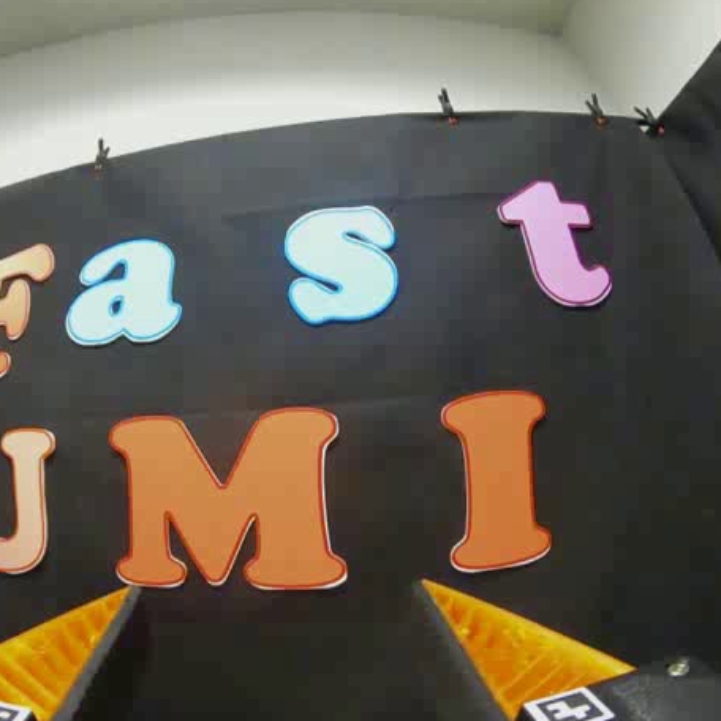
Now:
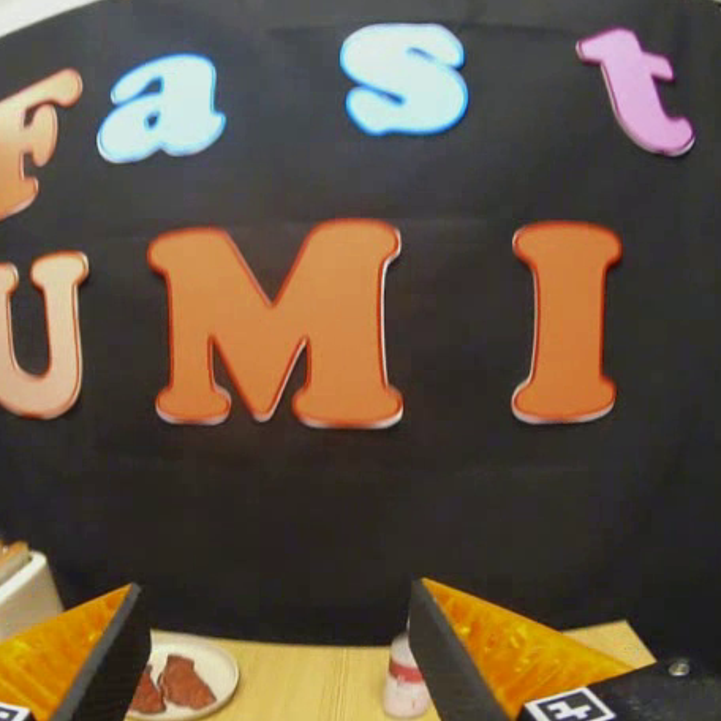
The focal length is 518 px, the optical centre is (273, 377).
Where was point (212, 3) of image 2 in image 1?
[174, 184]
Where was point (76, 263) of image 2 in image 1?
[44, 438]
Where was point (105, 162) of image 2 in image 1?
[72, 342]
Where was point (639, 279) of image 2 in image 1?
[565, 428]
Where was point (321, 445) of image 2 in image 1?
[272, 602]
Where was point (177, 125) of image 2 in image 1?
[139, 313]
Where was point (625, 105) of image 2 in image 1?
[543, 263]
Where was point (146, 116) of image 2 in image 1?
[111, 300]
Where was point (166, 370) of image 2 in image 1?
[126, 541]
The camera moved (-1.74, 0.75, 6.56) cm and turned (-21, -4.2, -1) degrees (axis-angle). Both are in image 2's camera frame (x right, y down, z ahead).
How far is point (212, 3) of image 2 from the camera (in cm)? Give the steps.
In image 1: (174, 184)
Lens distortion: too large to triangulate
Estimated depth: about 65.7 cm
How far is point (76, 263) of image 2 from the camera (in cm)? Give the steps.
In image 1: (44, 438)
Lens distortion: too large to triangulate
Estimated depth: about 76.2 cm
